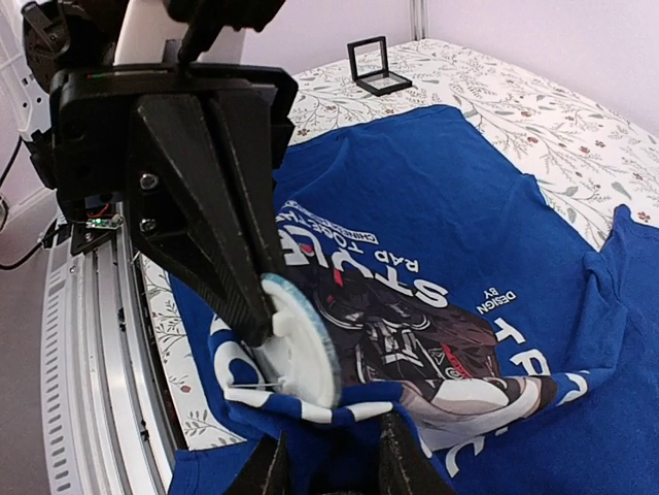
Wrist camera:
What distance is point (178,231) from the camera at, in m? Looks like 0.124 m.
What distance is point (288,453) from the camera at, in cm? Looks like 7.8 cm.
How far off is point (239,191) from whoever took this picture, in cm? The depth is 9.9 cm.
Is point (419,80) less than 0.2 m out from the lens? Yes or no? No
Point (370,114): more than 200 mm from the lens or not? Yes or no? Yes
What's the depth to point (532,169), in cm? Roughly 34.7 cm from the viewpoint.
